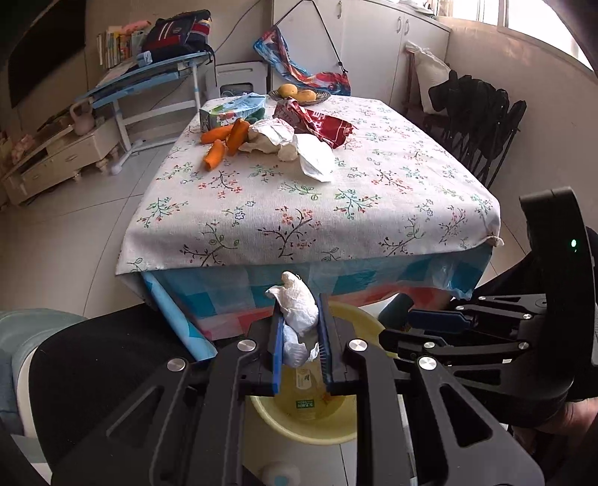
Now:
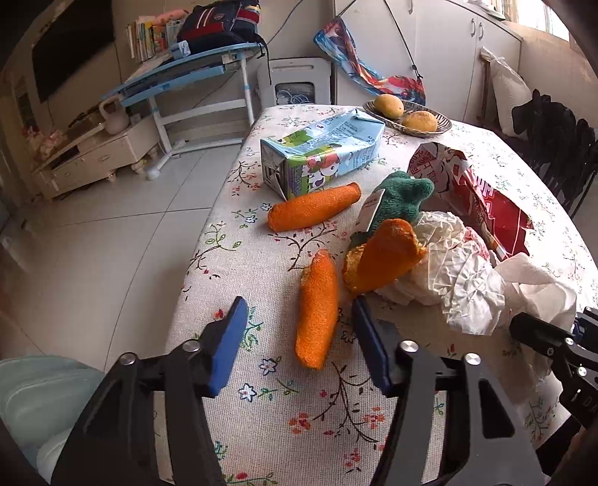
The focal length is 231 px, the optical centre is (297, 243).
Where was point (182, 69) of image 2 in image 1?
[144, 75]
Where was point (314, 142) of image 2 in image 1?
[225, 109]
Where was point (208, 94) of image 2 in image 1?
[163, 97]
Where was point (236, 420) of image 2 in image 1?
[177, 189]
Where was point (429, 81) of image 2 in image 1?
[354, 75]
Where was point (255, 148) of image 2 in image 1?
[198, 119]
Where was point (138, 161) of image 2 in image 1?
[102, 159]
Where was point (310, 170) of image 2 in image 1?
[221, 119]
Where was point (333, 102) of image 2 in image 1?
hidden
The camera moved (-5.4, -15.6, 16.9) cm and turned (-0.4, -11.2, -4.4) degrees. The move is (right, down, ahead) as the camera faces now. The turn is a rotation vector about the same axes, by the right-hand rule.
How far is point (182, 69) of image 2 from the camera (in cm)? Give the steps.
Same point in image 1: (144, 75)
Lens distortion: too large to triangulate
Depth by eye ≈ 68.8 cm
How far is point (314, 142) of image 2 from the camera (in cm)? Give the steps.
Same point in image 1: (225, 109)
Lens distortion: too large to triangulate
Depth by eye ≈ 19.3 cm
